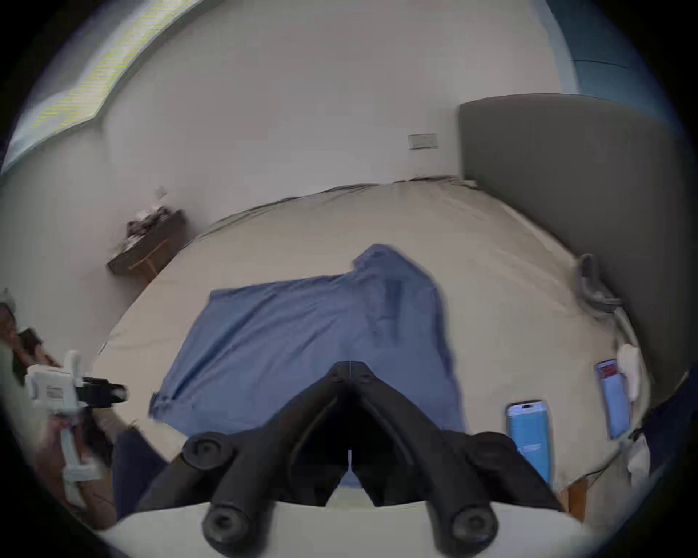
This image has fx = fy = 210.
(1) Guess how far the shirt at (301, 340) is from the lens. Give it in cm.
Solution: Somewhere near 40.1 cm.
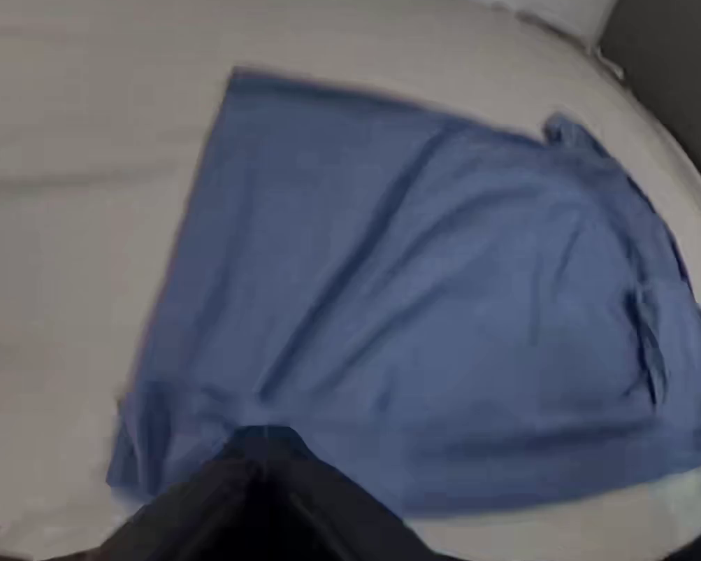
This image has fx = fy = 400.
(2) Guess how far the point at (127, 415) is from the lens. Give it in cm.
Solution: Somewhere near 19.0 cm.
